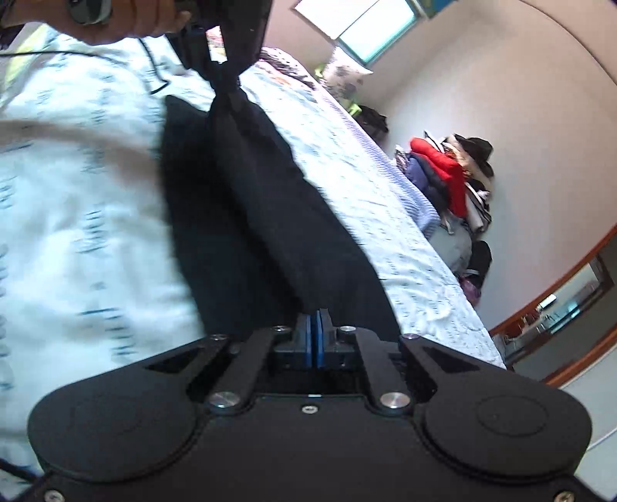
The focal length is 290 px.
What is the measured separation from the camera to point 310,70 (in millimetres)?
2236

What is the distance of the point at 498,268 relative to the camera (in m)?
2.204

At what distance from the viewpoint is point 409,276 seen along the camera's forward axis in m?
0.486

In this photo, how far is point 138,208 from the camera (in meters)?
0.169

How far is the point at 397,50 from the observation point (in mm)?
2408

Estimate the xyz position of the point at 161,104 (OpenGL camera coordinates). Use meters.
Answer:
(-0.175, 0.171, -0.273)

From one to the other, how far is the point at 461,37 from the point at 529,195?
198.7 cm

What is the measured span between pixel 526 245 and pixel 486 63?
1951 millimetres

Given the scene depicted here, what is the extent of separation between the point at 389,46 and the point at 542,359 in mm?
4302

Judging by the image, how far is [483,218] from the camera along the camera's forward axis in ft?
6.798

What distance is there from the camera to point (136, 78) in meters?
0.269

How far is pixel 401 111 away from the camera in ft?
9.138

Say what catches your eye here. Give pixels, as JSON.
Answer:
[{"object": "pants", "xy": [251, 231]}]

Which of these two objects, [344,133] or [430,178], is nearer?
[344,133]

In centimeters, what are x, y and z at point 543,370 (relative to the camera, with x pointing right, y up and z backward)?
(312.2, -161.1, -264.5)

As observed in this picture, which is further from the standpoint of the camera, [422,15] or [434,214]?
[422,15]

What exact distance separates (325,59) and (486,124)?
1667 mm

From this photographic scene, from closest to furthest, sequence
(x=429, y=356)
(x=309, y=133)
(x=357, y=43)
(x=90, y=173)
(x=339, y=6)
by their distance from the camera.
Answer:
(x=429, y=356), (x=90, y=173), (x=309, y=133), (x=339, y=6), (x=357, y=43)
